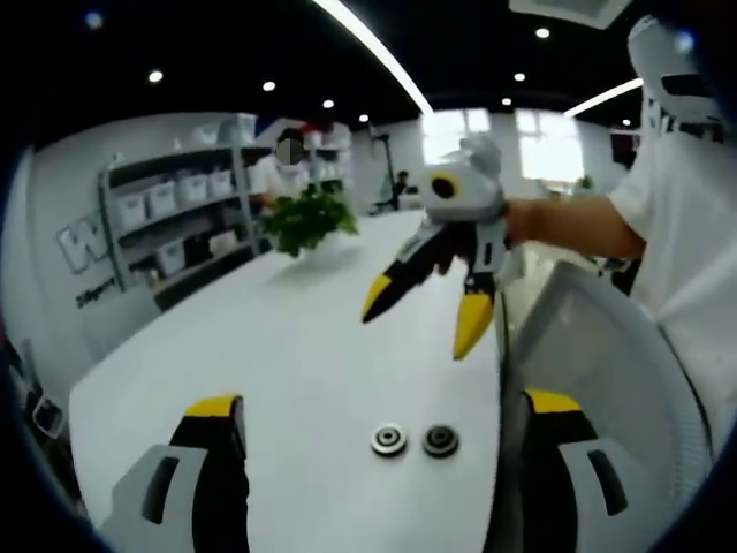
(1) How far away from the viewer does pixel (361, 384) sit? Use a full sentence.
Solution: The distance from the camera to pixel (361, 384) is 36.4cm.
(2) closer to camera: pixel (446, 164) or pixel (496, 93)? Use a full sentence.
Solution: When pixel (446, 164) and pixel (496, 93) are compared by distance to the camera, the closer is pixel (446, 164).
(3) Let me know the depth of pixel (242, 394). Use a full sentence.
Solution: The image puts pixel (242, 394) at a depth of 35.5cm.
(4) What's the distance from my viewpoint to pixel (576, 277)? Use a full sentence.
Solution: Seen from the camera, pixel (576, 277) lies at a depth of 24.1cm.
